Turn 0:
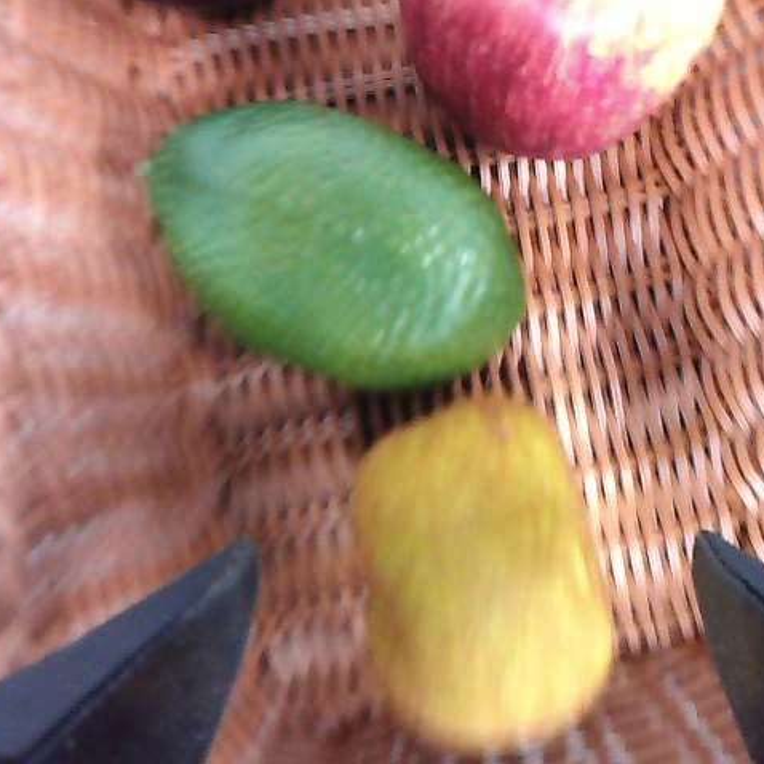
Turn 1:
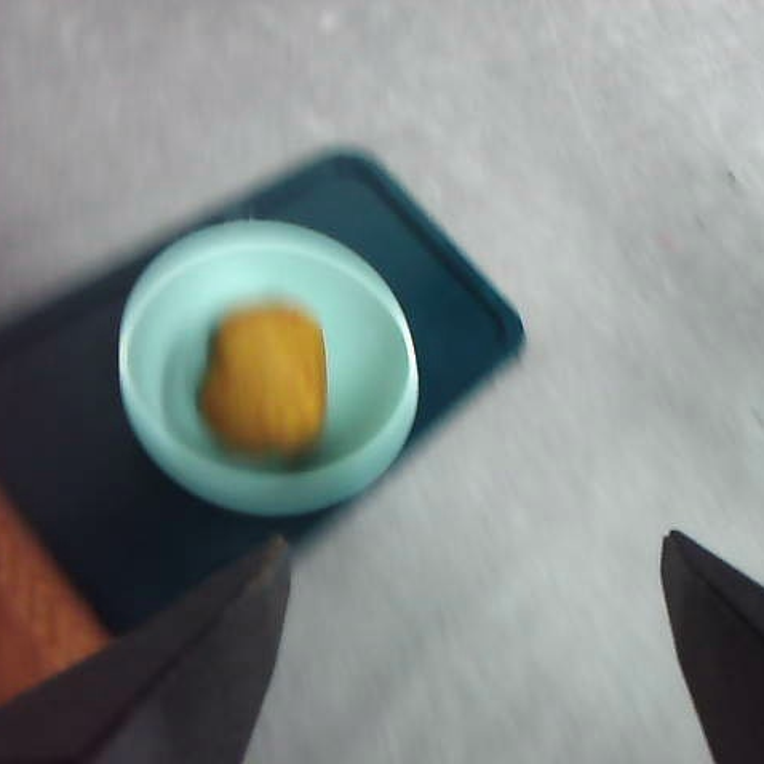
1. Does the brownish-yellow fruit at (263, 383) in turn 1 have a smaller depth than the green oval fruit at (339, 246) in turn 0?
nope
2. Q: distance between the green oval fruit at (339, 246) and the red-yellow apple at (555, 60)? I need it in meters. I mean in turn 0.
0.057 m
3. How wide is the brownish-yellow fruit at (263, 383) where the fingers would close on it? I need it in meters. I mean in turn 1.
0.053 m
